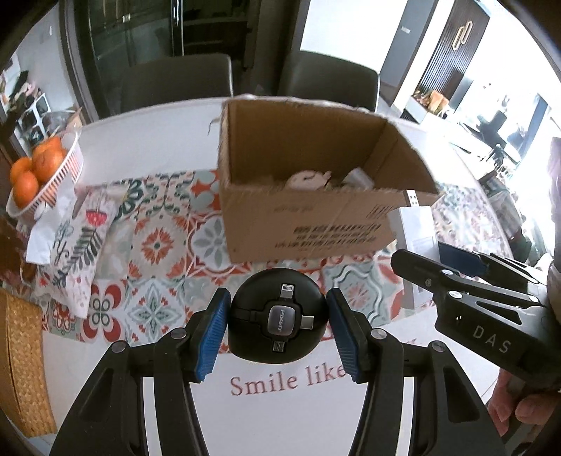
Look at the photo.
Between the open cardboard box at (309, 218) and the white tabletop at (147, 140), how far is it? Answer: 16.3 inches
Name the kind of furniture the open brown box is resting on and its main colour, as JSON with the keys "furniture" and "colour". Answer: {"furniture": "table", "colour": "white"}
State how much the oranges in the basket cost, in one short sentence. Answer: I can't tell from the photo how much the oranges cost.
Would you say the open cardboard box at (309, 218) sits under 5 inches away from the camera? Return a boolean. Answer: False
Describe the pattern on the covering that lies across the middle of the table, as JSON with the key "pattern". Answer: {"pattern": "floral"}
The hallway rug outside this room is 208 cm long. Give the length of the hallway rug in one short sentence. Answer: The hallway rug is 208 cm long.
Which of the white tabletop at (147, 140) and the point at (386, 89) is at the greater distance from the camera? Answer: The point at (386, 89)
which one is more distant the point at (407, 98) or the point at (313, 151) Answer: The point at (407, 98)
